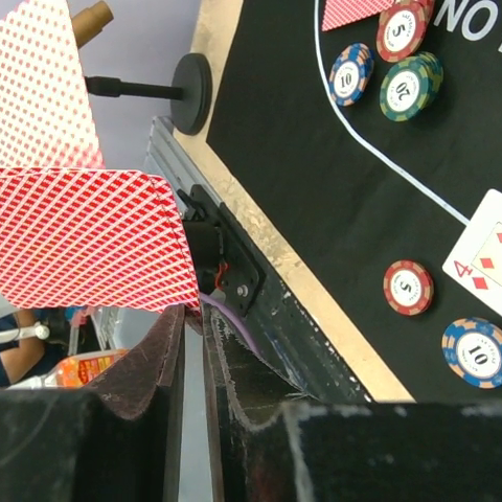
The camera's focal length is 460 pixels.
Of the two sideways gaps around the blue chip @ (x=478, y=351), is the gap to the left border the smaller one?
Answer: no
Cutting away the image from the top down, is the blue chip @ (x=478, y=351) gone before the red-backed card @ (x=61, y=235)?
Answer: no
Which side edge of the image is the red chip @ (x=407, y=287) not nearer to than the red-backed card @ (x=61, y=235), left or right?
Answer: left
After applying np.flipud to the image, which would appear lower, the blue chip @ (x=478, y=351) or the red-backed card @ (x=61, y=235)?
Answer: the red-backed card
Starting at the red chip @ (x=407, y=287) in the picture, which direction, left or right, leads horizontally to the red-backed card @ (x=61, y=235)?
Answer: left
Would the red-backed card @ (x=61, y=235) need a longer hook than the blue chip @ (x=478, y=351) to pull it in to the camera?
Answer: no
